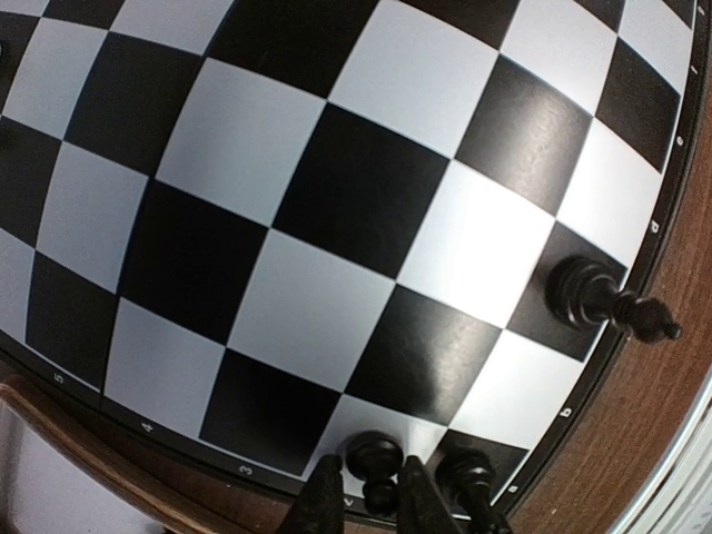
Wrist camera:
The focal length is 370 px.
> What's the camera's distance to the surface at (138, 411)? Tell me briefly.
Roughly 8.9 cm.
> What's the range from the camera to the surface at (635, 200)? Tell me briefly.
8.8 cm.
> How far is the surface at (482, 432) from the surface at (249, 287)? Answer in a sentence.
I'd say 7.5 cm.
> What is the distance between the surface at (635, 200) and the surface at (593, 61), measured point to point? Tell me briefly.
approx 4.2 cm
